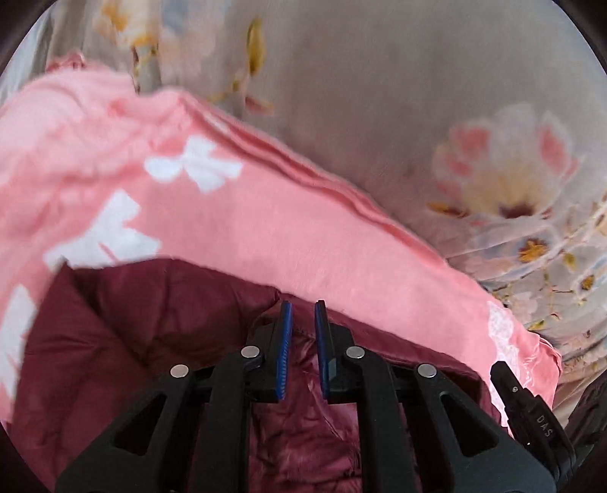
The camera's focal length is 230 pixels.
Query: If I'm looking through this camera, how far away is pixel (x=355, y=59) (millimetres)? No need to be exact. Write numbers in words.
Result: One hundred fifty-five millimetres.
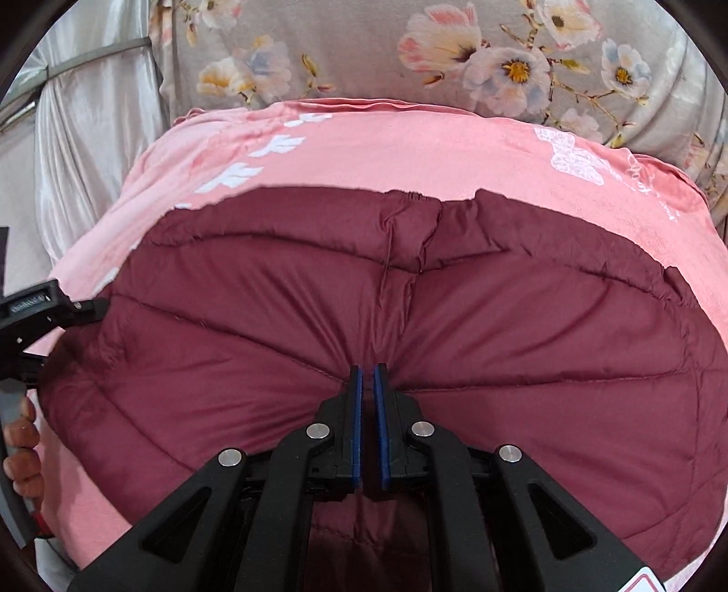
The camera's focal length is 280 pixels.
Query: If I'm looking through this camera, how far away is pixel (x=240, y=240) (millimetres)? No need to be exact. Write numbers in words.
Result: One hundred sixty-five millimetres.
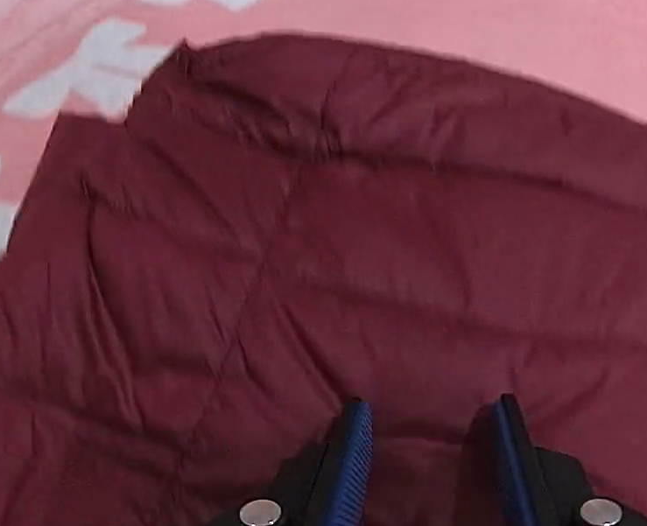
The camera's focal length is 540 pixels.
Query: If I'm looking through this camera, how far away is pixel (x=608, y=58) (millimetres)? No need to be exact. Write numbers in words.
Result: Three hundred fifty-five millimetres.
